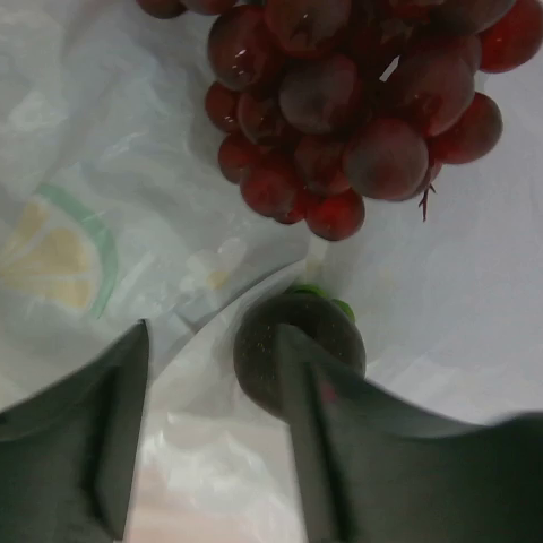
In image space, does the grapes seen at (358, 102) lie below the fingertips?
No.
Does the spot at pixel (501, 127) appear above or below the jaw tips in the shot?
Above.
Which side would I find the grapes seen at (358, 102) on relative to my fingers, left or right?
Right.
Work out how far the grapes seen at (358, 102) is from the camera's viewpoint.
Roughly 113 mm.
